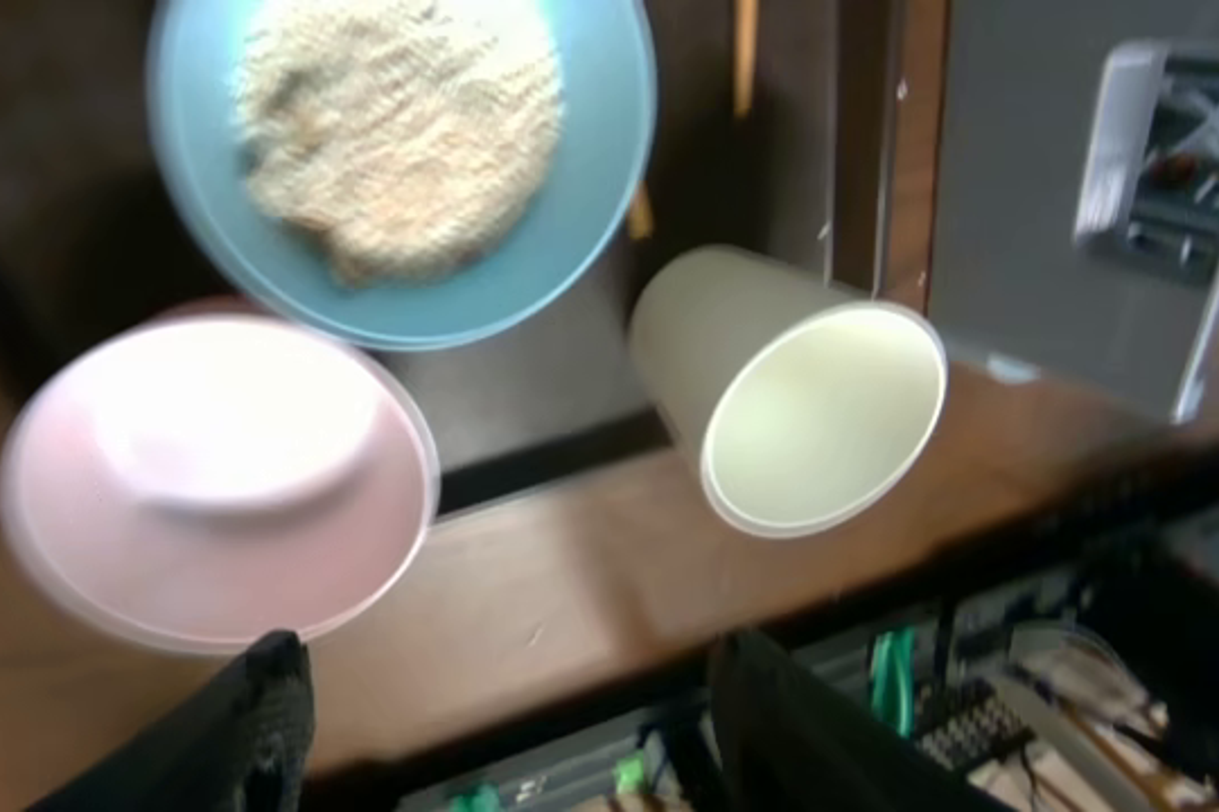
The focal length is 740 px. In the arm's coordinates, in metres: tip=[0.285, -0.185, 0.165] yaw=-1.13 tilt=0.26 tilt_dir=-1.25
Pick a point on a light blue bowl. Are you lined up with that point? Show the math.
Light blue bowl: pixel (391, 316)
Going straight down, the gripper lands at: (385, 316)
Offset right in the picture ≈ 0.002 m
Offset up in the picture ≈ -0.001 m
Picture right, in the arm's axes = (cos(yaw), sin(yaw)) = (cos(-1.13), sin(-1.13)) = (0.427, -0.904)
Picture up, in the arm's axes = (-sin(yaw), cos(yaw)) = (0.904, 0.427)
Move = offset right × picture right + offset up × picture up = 0.002 × (0.427, -0.904) + (-0.001) × (0.904, 0.427) = (0.000, -0.002) m
Target = tip + move = (0.285, -0.185) + (0.000, -0.002) = (0.285, -0.187) m
Length of the move = √(0.000² + (-0.002)²) = 0.002 m
Lined up (within 0.02 m)? 0.002 < 0.02, so yes
